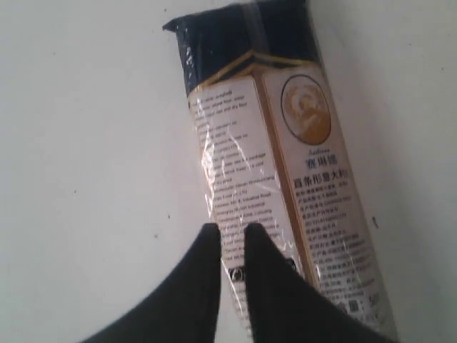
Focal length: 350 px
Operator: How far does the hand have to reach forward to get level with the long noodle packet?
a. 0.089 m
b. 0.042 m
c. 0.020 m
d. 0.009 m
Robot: a.
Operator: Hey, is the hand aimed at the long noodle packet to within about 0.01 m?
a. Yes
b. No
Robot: b.
